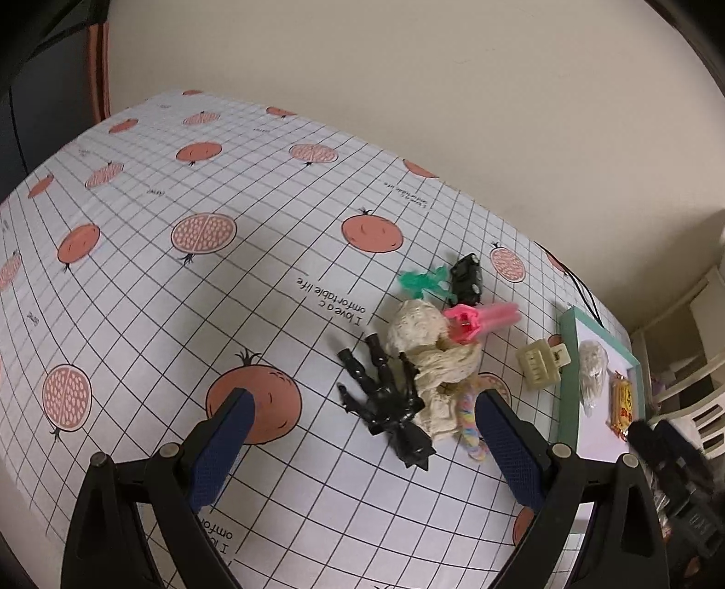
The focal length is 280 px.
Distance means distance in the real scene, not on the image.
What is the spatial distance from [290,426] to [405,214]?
0.912 ft

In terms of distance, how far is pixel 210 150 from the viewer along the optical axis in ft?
1.09

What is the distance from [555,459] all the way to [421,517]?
15.9 centimetres

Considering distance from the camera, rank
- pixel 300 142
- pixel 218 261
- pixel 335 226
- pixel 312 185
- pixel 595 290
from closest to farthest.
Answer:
pixel 218 261
pixel 335 226
pixel 312 185
pixel 300 142
pixel 595 290

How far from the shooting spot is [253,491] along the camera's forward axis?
0.15 m

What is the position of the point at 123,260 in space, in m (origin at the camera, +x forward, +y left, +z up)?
(0.208, 0.239, 0.039)

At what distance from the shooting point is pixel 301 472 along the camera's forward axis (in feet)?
0.54

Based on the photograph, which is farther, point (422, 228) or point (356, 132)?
point (356, 132)

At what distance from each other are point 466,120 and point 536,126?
0.403ft

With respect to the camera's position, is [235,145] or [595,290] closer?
[235,145]

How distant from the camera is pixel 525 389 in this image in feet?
0.83

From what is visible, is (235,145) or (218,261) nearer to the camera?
(218,261)

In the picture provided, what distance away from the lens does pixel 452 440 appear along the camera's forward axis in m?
0.20

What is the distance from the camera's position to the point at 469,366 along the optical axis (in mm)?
201

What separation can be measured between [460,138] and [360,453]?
0.50 metres

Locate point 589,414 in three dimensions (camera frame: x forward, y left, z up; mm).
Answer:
(249, -290, -147)

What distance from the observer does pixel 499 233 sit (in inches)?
15.65

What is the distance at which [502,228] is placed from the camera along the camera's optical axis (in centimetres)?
40.7

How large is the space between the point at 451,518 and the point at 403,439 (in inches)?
3.51

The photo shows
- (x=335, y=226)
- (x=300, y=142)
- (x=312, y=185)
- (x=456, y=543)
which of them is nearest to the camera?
(x=456, y=543)

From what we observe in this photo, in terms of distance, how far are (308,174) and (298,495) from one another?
1.160 feet

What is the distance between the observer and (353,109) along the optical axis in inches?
18.38

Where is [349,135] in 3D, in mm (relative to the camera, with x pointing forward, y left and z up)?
(440, 23, 279)
